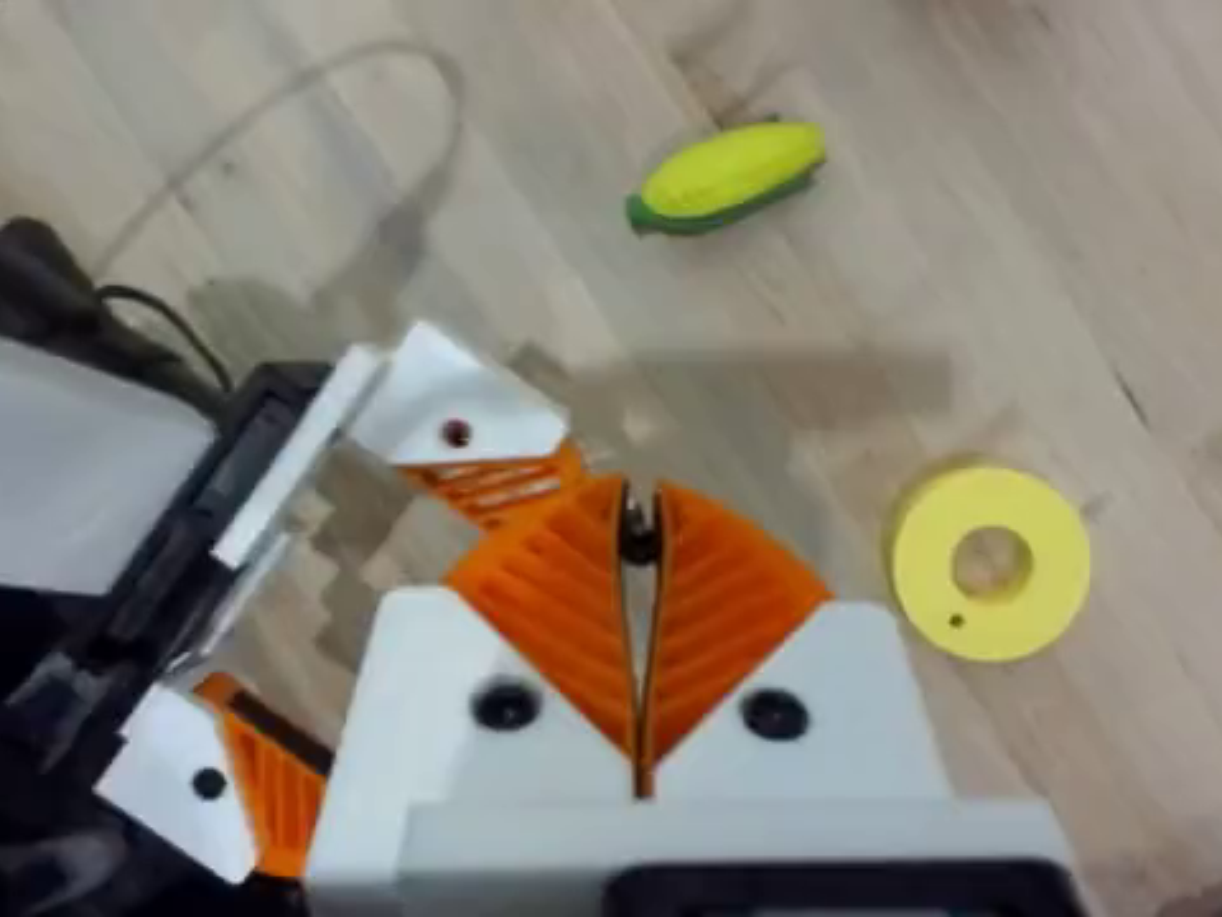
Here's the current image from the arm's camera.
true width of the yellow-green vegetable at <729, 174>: 1.5 inches
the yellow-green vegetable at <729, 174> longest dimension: 3.6 inches
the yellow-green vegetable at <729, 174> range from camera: 15.7 inches
